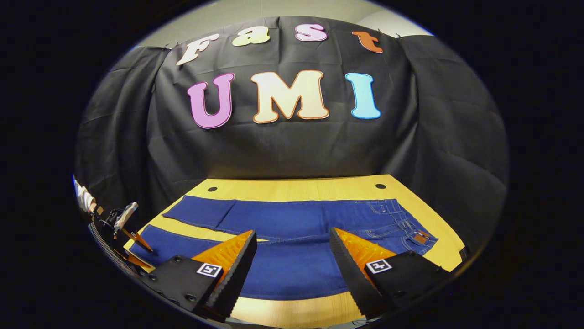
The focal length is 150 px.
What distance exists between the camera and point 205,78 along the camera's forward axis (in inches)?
23.29

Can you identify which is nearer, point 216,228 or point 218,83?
point 216,228

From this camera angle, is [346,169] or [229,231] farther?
[346,169]

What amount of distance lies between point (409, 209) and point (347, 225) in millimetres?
270

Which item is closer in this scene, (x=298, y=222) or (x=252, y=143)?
(x=298, y=222)

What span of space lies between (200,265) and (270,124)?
71.5 cm

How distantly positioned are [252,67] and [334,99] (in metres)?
0.486

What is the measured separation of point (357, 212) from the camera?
1.438ft

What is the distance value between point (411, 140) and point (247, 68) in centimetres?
109.2

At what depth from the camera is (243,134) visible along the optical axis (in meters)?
0.719

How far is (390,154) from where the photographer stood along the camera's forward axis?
736 millimetres

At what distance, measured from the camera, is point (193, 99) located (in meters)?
0.628

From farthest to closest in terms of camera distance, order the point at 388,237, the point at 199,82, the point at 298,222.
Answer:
the point at 199,82
the point at 298,222
the point at 388,237

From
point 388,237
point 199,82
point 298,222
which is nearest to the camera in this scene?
point 388,237

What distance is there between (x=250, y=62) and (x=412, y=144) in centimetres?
111.6

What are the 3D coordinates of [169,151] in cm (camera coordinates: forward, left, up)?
(71.0, 81.3, 12.8)

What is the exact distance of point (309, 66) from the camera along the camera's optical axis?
0.600m

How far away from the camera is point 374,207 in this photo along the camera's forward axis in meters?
0.447

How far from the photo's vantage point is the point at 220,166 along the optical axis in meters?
0.783

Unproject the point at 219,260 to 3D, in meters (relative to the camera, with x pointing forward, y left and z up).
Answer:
(0.079, 0.055, -0.079)

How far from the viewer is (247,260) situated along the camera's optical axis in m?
0.098

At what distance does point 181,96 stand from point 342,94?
95.0cm

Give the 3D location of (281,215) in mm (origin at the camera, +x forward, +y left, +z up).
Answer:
(458, 37, -178)
